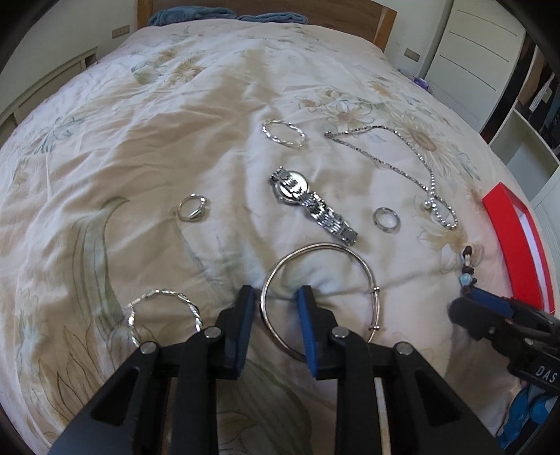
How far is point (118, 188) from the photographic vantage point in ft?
0.324

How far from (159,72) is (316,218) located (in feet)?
1.177

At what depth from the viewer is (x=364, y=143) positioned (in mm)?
184

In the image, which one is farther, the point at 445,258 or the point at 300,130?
the point at 300,130

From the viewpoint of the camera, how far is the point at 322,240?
4.84 inches

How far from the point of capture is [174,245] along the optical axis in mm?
107

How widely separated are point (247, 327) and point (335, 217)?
0.085 m

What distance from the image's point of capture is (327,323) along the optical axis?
0.085 metres

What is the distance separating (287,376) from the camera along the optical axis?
0.270ft

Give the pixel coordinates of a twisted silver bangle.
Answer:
(284, 133)

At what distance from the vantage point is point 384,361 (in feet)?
0.201

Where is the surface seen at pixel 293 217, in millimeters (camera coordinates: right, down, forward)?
(10, -11, 128)

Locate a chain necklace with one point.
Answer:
(403, 164)

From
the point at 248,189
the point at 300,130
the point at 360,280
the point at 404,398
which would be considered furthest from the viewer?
the point at 300,130

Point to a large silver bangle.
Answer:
(317,252)

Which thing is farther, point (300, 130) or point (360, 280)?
point (300, 130)

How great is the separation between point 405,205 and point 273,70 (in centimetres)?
28.7

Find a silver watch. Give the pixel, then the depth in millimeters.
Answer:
[308,202], 135 millimeters

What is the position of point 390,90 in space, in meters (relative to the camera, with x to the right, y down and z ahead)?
(0.251, -0.321, 0.346)

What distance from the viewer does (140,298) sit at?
86 millimetres

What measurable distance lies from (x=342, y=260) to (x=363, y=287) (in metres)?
0.020
